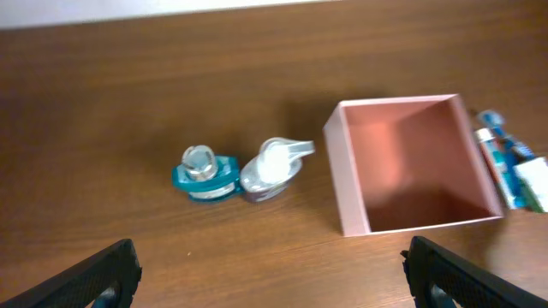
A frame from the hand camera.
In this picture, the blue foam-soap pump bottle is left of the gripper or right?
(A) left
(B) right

A

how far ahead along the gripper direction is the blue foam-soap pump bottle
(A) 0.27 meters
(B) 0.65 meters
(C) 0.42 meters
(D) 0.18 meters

D

